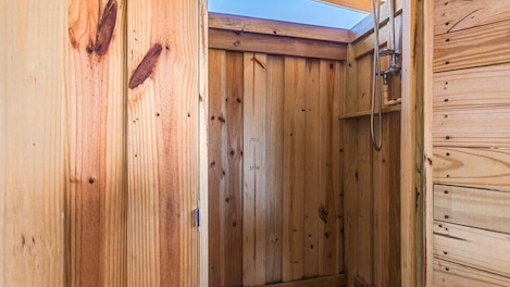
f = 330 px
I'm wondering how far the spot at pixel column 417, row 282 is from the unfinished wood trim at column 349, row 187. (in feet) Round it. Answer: 3
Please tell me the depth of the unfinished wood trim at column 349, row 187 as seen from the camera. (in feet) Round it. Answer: 7
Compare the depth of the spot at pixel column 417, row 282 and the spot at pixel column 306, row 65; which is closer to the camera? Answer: spot at pixel column 417, row 282
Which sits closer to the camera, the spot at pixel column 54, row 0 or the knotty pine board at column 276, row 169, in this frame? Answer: spot at pixel column 54, row 0
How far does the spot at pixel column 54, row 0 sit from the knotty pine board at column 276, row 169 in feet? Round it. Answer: 4
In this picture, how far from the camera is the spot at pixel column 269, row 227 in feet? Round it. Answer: 6
